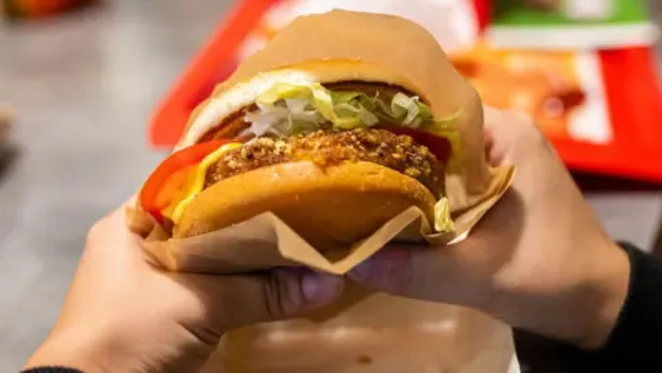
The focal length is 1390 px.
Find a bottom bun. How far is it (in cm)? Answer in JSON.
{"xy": [309, 201], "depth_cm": 58.0}
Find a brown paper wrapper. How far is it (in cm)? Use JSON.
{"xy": [295, 250], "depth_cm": 56.9}
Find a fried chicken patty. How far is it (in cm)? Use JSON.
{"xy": [335, 154], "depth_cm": 58.7}
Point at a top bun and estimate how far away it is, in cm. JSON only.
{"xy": [355, 62], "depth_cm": 61.5}
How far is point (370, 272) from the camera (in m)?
0.64
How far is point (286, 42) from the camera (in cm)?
65.5
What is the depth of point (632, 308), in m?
0.71
